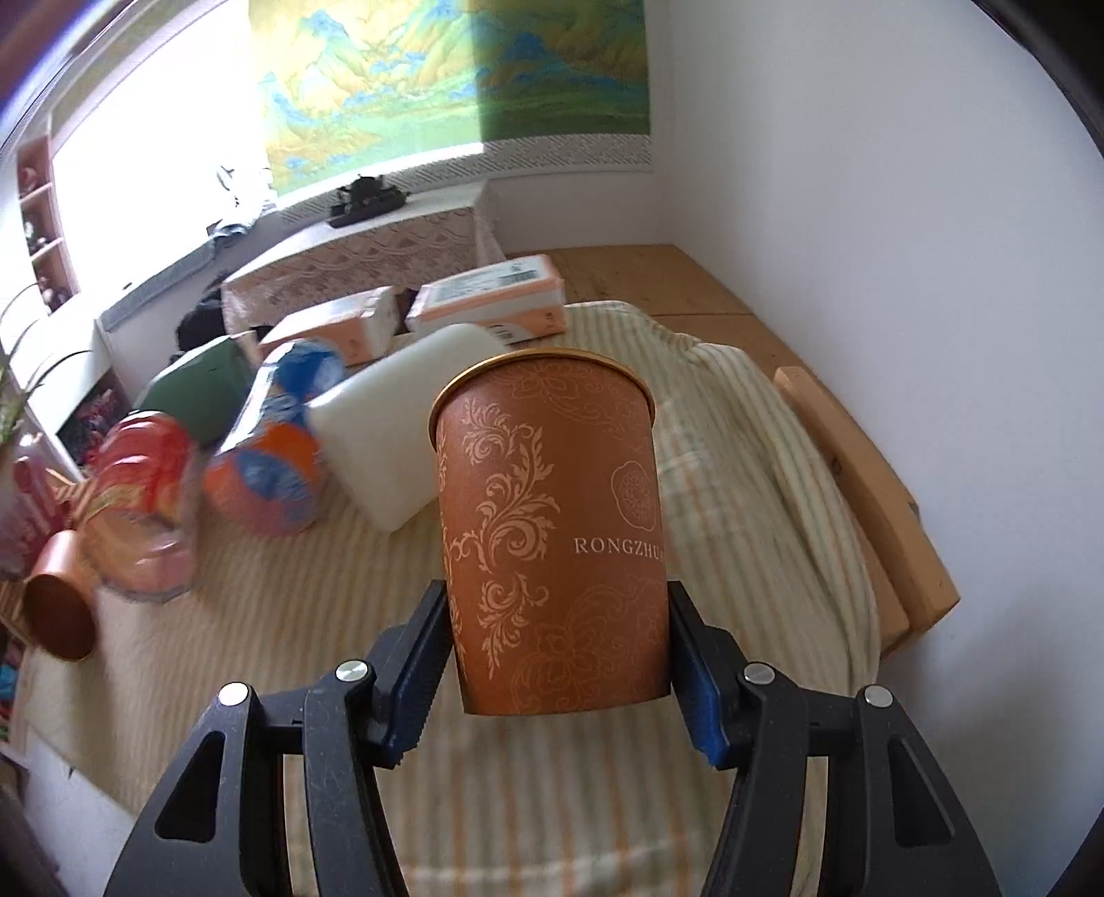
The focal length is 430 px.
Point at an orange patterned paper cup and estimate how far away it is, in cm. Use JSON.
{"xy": [542, 437], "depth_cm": 9.5}
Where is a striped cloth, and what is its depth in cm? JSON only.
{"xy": [607, 802], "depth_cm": 11.1}
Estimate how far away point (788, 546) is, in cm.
18.7
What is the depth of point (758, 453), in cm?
24.1
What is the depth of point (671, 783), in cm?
11.2
